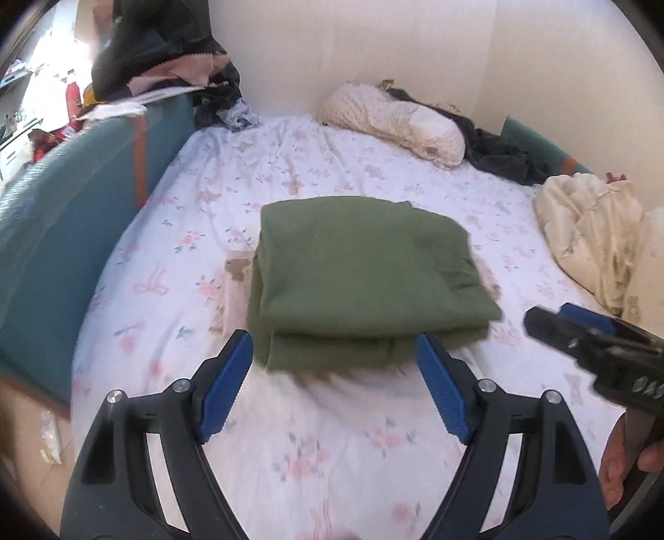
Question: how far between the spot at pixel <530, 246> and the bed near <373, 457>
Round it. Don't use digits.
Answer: Fifty-five centimetres.

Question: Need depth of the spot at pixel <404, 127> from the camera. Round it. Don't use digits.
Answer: Seventy-seven centimetres.

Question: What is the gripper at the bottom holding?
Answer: Nothing, it's empty

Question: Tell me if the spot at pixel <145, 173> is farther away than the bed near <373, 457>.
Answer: Yep.

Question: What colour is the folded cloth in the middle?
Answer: The folded cloth in the middle is olive green.

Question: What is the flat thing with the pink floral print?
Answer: A bed sheet

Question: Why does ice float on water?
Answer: Ice floats because it is less dense than liquid water.

